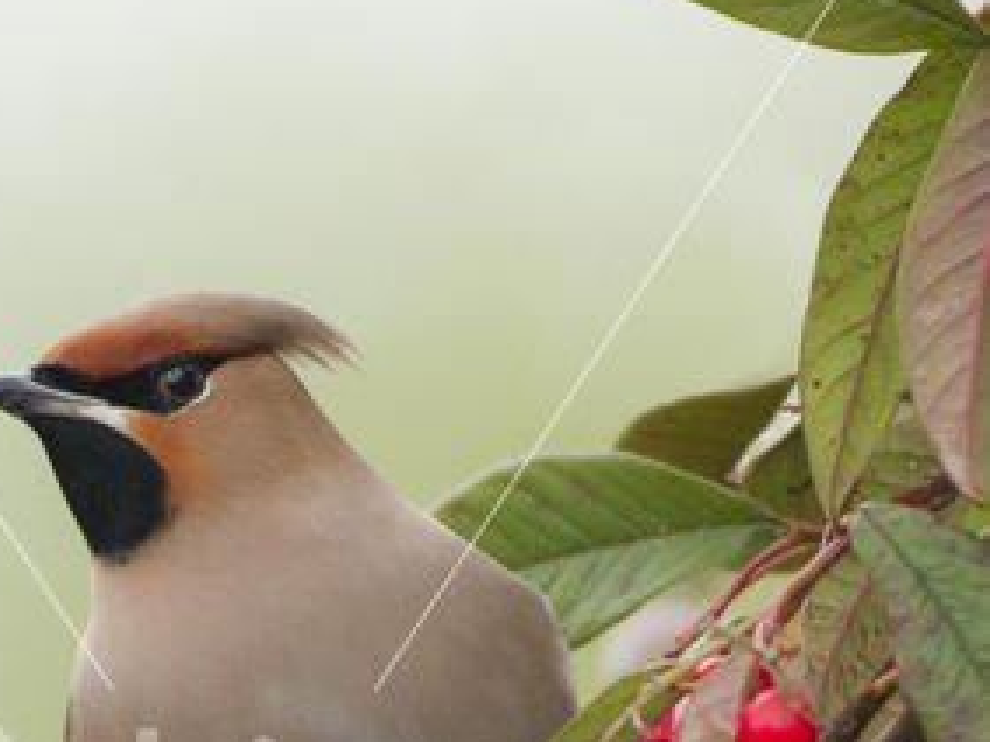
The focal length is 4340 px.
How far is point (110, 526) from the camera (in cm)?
72.5
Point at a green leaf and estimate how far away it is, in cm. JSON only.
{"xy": [865, 281], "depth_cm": 55.6}
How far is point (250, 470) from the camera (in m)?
0.72
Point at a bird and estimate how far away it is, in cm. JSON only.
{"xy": [267, 740], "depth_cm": 68.2}
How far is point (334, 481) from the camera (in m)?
0.72
